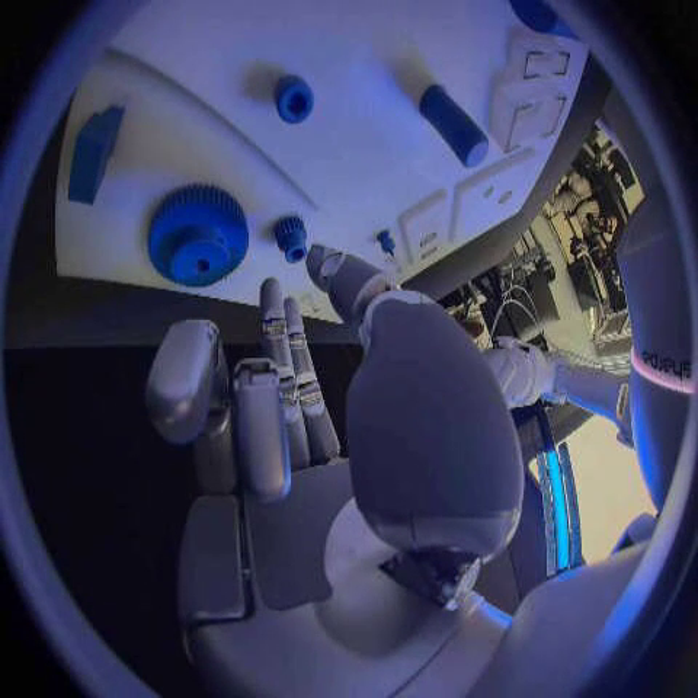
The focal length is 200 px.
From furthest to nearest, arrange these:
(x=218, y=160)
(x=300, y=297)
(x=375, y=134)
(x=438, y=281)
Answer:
1. (x=438, y=281)
2. (x=300, y=297)
3. (x=375, y=134)
4. (x=218, y=160)

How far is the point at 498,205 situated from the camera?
0.185 meters

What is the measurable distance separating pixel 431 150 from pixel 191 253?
0.535 feet

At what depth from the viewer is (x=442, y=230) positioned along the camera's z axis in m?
0.204

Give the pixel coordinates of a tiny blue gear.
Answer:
(291, 233)

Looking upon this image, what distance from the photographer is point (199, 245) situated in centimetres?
7.9

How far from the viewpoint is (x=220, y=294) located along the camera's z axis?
0.152 meters

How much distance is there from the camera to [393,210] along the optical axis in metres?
0.156

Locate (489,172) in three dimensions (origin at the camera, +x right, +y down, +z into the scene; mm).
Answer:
(146, -142, 133)

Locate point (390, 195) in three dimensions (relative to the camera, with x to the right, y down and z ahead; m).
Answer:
(0.038, -0.100, 0.138)

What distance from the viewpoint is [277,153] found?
77 mm

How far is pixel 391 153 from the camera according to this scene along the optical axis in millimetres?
101

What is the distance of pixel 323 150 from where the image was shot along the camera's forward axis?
8.6 cm

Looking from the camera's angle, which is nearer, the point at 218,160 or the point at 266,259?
the point at 218,160

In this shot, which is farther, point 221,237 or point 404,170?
point 404,170

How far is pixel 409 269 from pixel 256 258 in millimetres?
232

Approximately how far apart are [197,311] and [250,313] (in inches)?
2.53

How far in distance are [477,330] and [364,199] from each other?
1.733 meters
